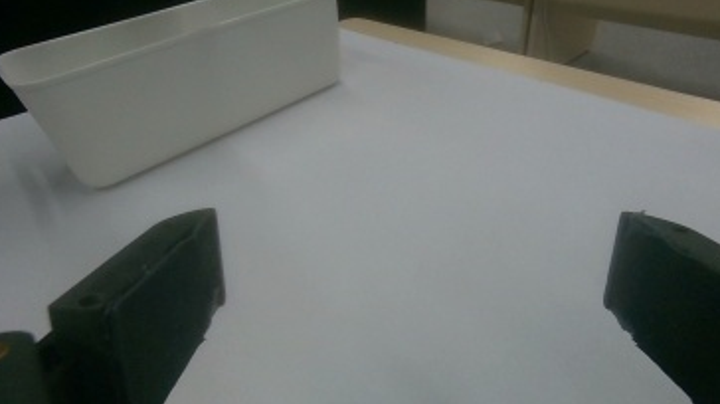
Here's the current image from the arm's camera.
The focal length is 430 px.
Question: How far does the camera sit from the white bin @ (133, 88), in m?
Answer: 0.317 meters, roughly.

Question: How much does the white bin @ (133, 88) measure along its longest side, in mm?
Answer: Looks like 254 millimeters.

